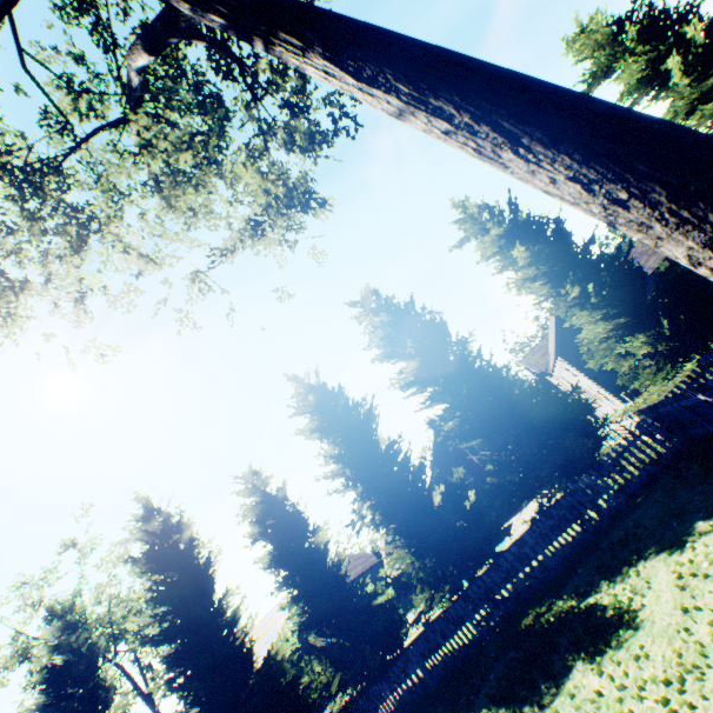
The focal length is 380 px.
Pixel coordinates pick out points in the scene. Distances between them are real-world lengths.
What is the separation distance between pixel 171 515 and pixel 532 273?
20839mm

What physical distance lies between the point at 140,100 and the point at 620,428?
795 inches

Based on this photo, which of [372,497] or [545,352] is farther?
[545,352]

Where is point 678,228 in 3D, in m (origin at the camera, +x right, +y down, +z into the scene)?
(1.70, -0.67, 2.01)

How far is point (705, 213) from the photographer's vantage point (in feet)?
6.31

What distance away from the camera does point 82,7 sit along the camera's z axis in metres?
8.55

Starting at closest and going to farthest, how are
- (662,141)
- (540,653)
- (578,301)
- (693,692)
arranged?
(662,141) → (693,692) → (540,653) → (578,301)

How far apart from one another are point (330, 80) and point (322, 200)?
687 centimetres

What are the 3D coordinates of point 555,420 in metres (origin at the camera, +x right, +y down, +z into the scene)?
(6.88, 2.21, 13.14)

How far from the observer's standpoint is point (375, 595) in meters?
14.8

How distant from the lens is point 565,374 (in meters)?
40.0

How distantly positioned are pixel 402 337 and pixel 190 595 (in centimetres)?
1458

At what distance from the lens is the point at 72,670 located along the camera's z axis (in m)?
17.4

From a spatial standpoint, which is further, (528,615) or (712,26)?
(712,26)

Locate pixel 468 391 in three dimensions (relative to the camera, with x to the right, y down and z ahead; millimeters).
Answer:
(4074, 1260, 13764)

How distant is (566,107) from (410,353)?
43.0 feet

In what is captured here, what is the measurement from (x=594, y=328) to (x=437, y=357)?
6.21m

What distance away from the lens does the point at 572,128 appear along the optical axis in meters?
2.23

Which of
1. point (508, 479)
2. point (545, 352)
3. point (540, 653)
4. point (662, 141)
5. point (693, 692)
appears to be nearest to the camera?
point (662, 141)

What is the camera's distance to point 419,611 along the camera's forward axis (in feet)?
110

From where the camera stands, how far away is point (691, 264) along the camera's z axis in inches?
82.3

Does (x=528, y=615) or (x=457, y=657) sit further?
(x=457, y=657)

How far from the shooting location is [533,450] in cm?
1248
